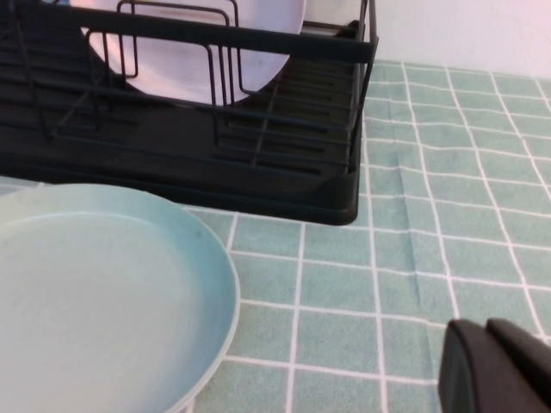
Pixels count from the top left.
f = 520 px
Camera distance of point 49,194 in meters?
roughly 0.352 m

Camera distance of point 368,249 in meters?
roughly 0.366 m

Camera distance of point 378,132 in meters?
roughly 0.496 m

Camera distance of point 547,296 in meters?
roughly 0.344 m

Camera distance of point 479,358 in meters?
roughly 0.094 m

